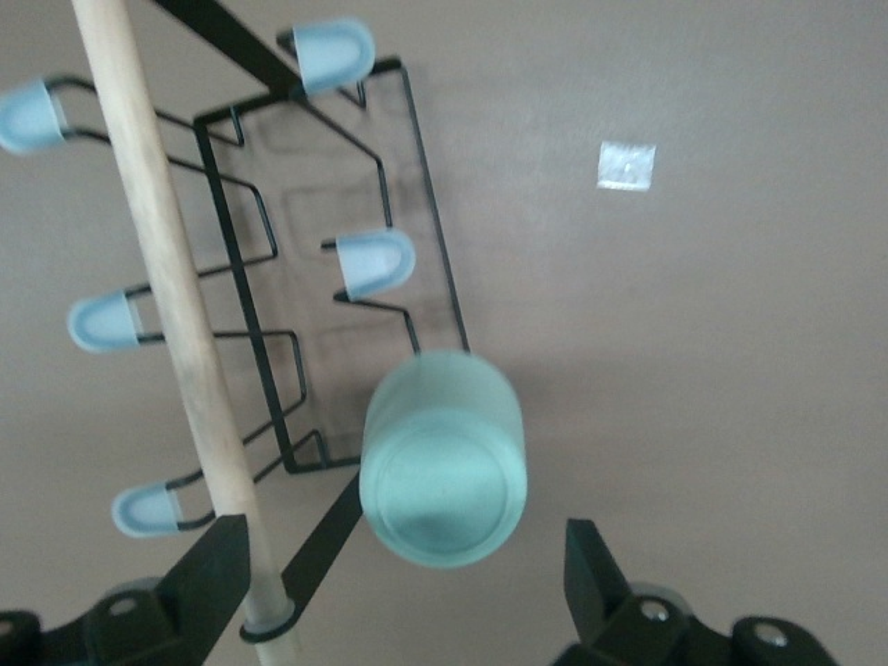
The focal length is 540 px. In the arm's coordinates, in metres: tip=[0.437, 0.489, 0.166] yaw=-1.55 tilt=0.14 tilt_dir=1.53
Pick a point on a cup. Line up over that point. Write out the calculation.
Cup: at (444, 465)
Going straight down, the gripper lands at: (420, 510)
Offset right in the picture ≈ 0.008 m
Offset up in the picture ≈ 0.016 m
Picture right, in the arm's axes = (cos(yaw), sin(yaw)) = (cos(-1.55), sin(-1.55)) = (0.021, -1.000)
Picture up, in the arm's axes = (-sin(yaw), cos(yaw)) = (1.000, 0.021)
Move = offset right · picture right + offset up · picture up = 0.008 · (0.021, -1.000) + 0.016 · (1.000, 0.021) = (0.016, -0.008) m
Target = tip + move = (0.437, 0.489) + (0.016, -0.008) = (0.453, 0.481) m
Length of the move = √(0.016² + (-0.008)²) = 0.018 m
Lined up to begin with (within 0.02 m)? 0.018 < 0.02, so yes
